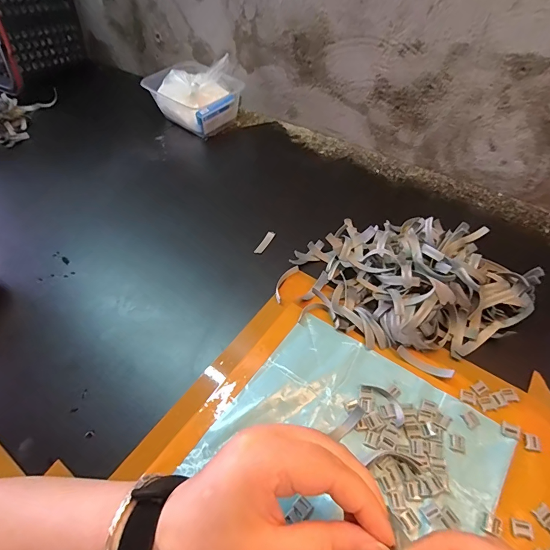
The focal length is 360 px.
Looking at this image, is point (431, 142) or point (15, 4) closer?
point (431, 142)

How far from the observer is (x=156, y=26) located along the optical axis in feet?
2.27

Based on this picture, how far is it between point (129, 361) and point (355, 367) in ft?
0.73

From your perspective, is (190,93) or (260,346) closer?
(260,346)

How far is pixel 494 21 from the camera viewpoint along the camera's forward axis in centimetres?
37.4

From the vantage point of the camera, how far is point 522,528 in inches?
10.18

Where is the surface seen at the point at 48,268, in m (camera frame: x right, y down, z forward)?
(-0.280, -0.009, 0.449)

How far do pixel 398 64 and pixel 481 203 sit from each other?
0.21 metres

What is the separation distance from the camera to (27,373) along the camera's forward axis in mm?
361

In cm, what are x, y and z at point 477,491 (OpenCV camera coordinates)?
(15.4, 16.5, 27.7)

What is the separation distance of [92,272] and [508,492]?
0.47 metres

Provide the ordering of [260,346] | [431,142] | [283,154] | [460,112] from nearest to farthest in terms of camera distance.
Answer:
1. [260,346]
2. [460,112]
3. [431,142]
4. [283,154]

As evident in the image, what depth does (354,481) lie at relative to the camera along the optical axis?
183mm

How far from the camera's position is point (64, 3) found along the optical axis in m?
0.78

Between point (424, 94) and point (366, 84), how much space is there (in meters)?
0.08

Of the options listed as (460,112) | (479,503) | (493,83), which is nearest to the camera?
(479,503)

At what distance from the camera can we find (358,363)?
0.35 meters

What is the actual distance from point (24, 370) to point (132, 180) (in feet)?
1.05

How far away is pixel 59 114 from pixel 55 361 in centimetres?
64.8

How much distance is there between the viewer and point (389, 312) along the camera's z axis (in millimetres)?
358

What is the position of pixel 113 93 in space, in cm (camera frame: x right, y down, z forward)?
(-37.6, -42.2, 84.6)

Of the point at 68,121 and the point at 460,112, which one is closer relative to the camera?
the point at 460,112

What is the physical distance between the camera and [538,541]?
25.4cm
